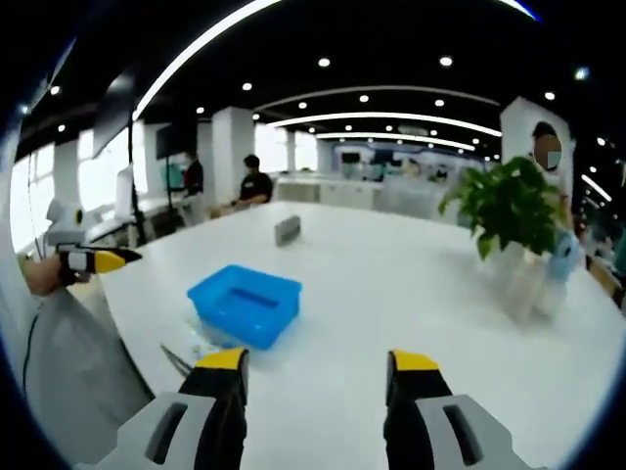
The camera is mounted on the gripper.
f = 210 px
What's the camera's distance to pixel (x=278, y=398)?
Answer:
~0.19 meters
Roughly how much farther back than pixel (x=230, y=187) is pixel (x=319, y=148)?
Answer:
~1.96 meters
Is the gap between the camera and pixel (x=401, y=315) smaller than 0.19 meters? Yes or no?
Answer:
No
